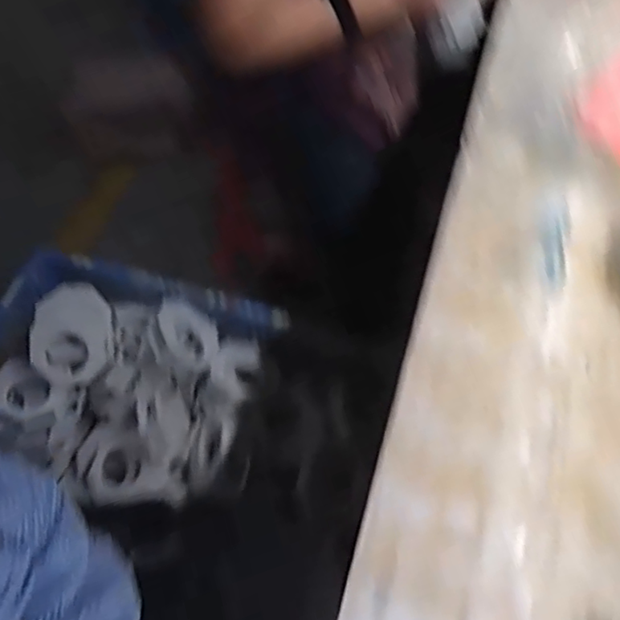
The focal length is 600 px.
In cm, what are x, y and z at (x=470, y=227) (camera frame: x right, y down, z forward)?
(14.7, -7.6, 55.3)

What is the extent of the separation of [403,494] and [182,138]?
1.283 meters

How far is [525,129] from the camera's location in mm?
624

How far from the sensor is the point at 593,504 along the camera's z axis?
1.361 feet

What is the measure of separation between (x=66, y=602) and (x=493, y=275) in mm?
403

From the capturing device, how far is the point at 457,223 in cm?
55.5

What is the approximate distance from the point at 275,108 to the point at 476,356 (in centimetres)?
114.3

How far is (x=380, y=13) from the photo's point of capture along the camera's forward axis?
2.437ft

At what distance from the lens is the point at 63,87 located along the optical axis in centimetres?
144.6

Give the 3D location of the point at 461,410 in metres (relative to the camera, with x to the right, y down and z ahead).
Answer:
(0.114, 0.076, 0.452)

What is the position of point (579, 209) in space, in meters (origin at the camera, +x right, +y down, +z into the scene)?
(0.251, -0.094, 0.563)

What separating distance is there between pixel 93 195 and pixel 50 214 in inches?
5.15

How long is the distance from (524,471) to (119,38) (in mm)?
1306

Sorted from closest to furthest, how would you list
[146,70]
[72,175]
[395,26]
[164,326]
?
[395,26] → [164,326] → [146,70] → [72,175]

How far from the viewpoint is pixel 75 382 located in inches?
35.85

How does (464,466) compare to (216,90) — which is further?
(216,90)

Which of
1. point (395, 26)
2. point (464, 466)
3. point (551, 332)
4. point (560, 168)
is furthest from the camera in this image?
point (395, 26)

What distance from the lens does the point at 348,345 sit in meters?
1.016

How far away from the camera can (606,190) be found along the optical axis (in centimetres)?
57.4

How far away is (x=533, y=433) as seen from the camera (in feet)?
1.451

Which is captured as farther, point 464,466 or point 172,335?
point 172,335

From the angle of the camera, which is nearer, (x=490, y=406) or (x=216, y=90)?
(x=490, y=406)

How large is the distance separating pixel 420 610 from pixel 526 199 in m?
0.377
